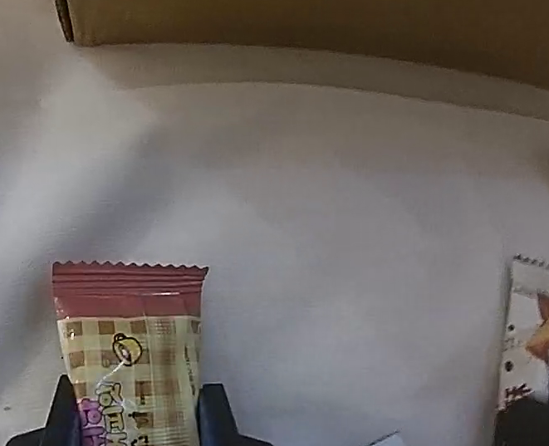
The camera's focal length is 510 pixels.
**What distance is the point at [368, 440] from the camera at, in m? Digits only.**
0.130

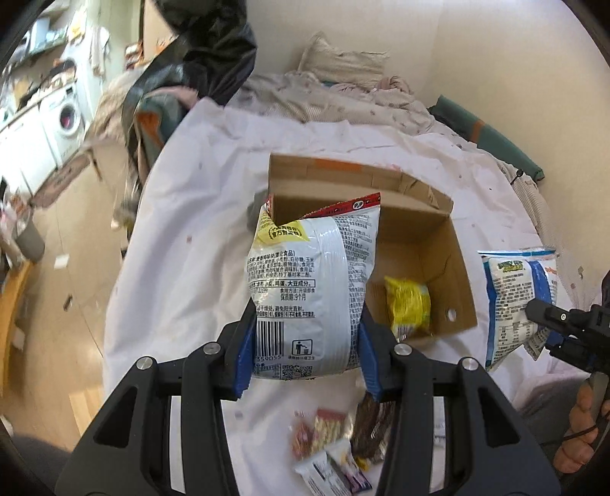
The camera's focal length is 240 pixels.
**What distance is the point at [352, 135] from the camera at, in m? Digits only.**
0.750

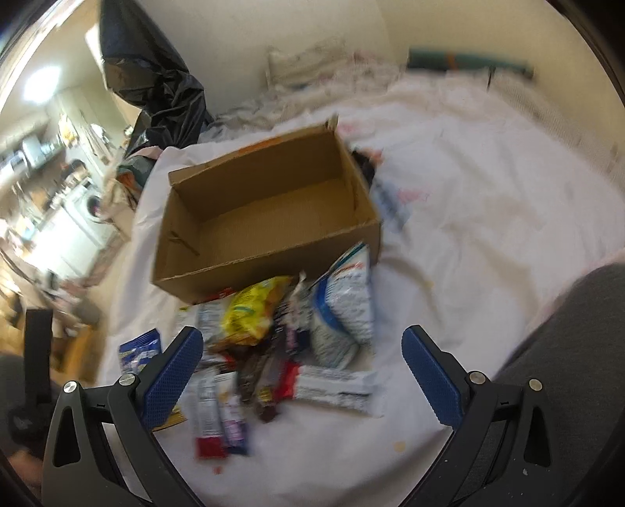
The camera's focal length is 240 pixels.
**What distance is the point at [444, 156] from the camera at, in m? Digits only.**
0.353

